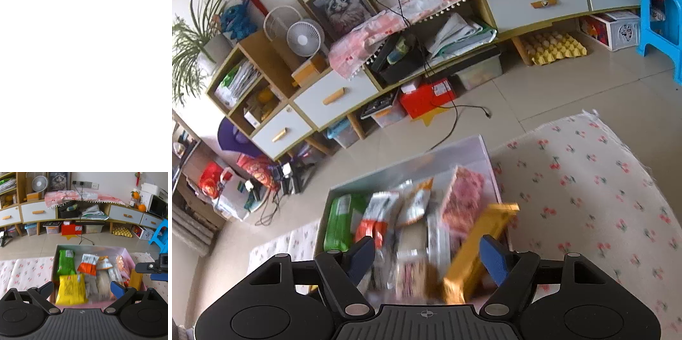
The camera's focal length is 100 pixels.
the yellow packet at <71, 289> vs the cherry-print cloth at <24, 271>, which is further away The cherry-print cloth
How far back from the lens is the orange-and-white packet at <88, 264>? 25.8 cm
Report the depth value at the green packet at <65, 263>. 24.4 cm
How far is the box at <128, 255> from where the picture was taken? 31.8 cm
In this photo, does the spot at pixel <26, 286> lie less than 32 cm from the point the shot was taken from? True or false? True
What is the distance between the camera and the spot at pixel <54, 232>? 102.4 cm
At what distance from the camera does the spot at pixel <157, 307> appear? 5.0 cm
Estimate, in the real 3D scene, the distance from the green packet at <65, 263> to the cherry-print cloth at <24, 271>. 14.6 cm
